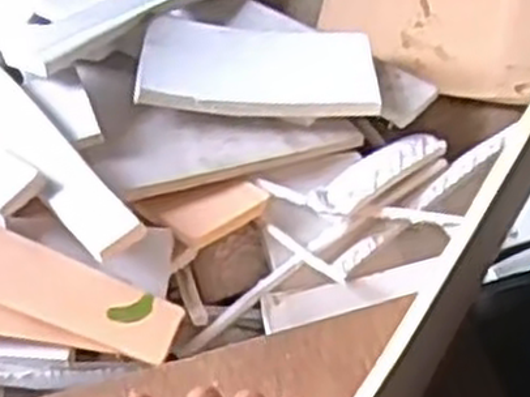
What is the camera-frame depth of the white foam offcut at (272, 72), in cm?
83.6
